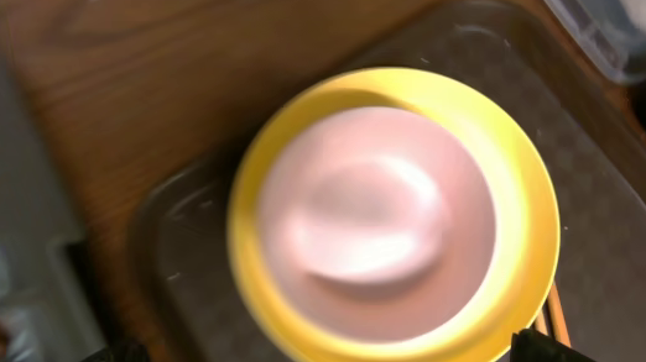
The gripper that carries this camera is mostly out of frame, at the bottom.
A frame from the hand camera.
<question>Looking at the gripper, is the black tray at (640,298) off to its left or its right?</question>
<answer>Right.</answer>
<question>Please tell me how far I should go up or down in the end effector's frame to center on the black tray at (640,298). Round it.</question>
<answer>8cm down.</answer>
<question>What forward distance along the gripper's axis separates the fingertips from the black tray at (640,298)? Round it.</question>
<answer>12cm.</answer>
